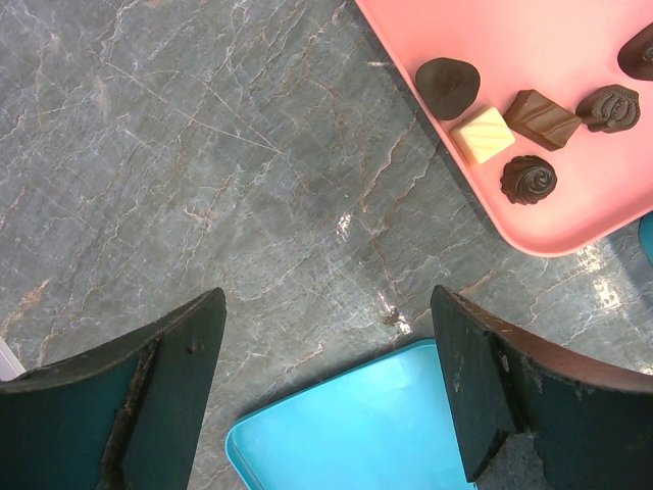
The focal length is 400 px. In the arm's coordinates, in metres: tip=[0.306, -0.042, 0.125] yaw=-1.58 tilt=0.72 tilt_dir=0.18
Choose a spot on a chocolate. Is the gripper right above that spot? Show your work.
Chocolate: pixel (447, 82)
Where the gripper would land: (358, 244)
Offset right in the picture: about 0.048 m
Offset up in the picture: about 0.092 m
Picture right, in the arm's axes = (cos(yaw), sin(yaw)) = (cos(-1.58), sin(-1.58)) = (-0.009, -1.000)
Picture up, in the arm's axes = (-sin(yaw), cos(yaw)) = (1.000, -0.009)
Move = offset right * picture right + offset up * picture up = 0.048 * (-0.009, -1.000) + 0.092 * (1.000, -0.009) = (0.092, -0.049) m
Goal = tip + move = (0.306, -0.042) + (0.092, -0.049) = (0.398, -0.091) m
Distance to move = sqrt(0.092^2 + (-0.049)^2) = 0.104 m
Lined up (within 0.02 m)? 0.104 >= 0.02, so no
